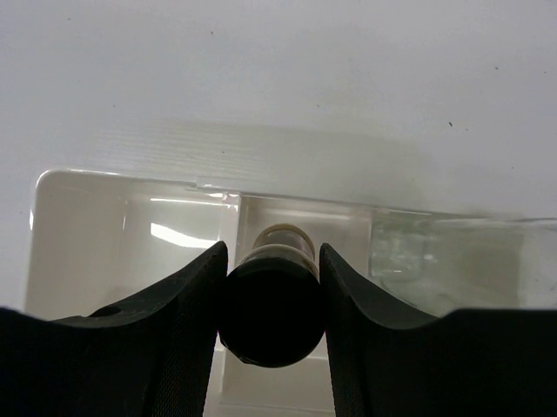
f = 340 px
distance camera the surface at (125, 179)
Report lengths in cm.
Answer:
28 centimeters
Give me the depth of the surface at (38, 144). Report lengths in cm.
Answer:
29 centimeters
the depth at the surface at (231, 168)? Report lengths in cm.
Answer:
29 centimeters
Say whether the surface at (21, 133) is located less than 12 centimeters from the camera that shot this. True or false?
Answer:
false
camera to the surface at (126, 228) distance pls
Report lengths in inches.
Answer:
11 inches
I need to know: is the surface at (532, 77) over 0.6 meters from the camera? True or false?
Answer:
false
